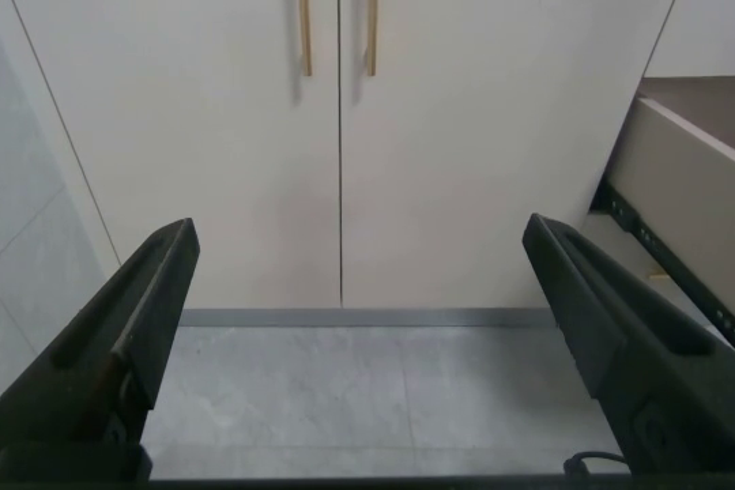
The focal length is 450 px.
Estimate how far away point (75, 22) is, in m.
0.56
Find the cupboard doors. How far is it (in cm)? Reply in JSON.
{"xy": [237, 150], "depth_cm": 67.2}
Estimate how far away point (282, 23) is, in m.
0.56
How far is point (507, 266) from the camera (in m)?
0.82
